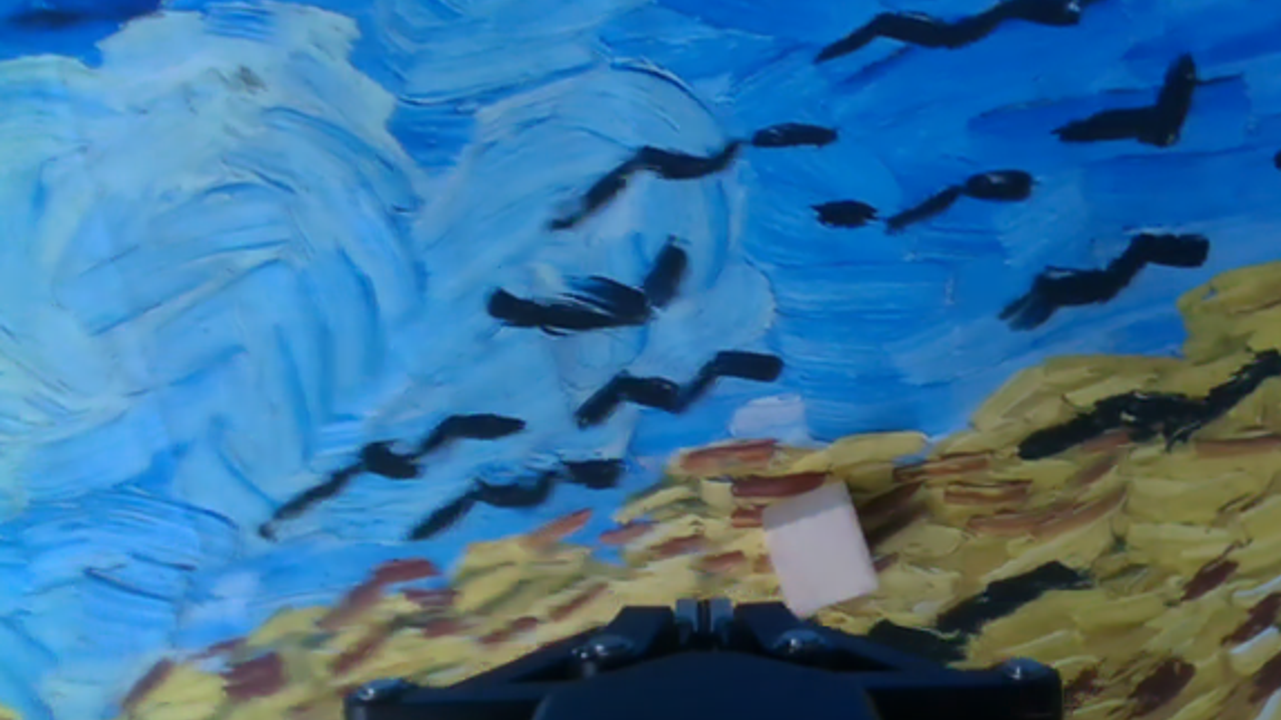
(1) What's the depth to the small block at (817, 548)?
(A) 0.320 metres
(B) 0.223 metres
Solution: A
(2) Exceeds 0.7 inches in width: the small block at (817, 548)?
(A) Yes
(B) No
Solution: A
